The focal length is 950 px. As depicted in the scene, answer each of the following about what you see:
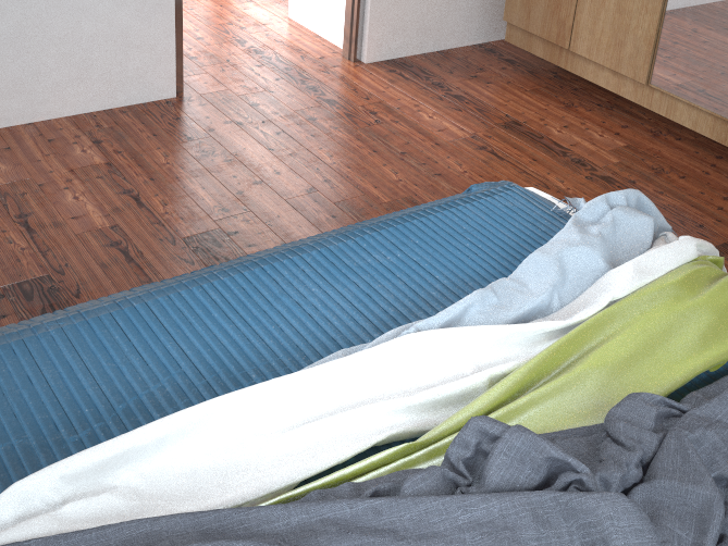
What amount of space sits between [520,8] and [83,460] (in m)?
3.22

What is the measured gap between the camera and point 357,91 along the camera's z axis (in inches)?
160

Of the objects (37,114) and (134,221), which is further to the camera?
(37,114)

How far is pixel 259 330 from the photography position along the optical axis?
2.13 m

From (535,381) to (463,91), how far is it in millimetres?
2415

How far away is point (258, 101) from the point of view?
3898mm

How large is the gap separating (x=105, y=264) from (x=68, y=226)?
0.84 feet

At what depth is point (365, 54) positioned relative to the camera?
4.34m

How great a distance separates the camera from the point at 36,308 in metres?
2.65

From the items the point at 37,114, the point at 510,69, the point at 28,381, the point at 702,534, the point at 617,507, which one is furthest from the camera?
the point at 510,69

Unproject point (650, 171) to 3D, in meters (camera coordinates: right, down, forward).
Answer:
(1.10, -0.39, 3.60)

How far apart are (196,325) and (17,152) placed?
63.3 inches

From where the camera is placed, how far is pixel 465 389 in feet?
6.30

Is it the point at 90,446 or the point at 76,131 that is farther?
the point at 76,131

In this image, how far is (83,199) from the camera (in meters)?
3.14

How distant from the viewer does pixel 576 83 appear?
14.2ft

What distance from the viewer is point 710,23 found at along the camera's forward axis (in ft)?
11.2

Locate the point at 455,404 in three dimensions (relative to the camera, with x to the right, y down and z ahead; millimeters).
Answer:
(181, 253, 1924)

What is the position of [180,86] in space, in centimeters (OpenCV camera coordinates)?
(-76, -77, 391)

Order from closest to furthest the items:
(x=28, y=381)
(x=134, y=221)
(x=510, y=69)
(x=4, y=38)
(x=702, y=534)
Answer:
1. (x=702, y=534)
2. (x=28, y=381)
3. (x=134, y=221)
4. (x=4, y=38)
5. (x=510, y=69)

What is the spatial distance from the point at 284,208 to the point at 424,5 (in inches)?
66.1

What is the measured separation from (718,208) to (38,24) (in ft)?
8.38

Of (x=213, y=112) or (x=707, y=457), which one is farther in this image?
(x=213, y=112)
